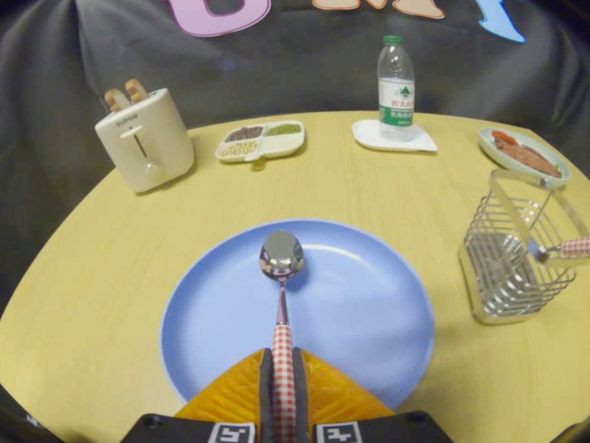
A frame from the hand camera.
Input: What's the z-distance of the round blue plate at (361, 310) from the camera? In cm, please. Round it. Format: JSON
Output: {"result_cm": 20}
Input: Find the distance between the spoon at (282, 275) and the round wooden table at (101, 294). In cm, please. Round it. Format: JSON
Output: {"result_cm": 23}
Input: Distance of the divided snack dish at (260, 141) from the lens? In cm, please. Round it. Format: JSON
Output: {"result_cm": 47}
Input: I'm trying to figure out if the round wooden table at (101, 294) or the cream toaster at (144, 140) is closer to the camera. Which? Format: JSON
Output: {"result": "round wooden table"}
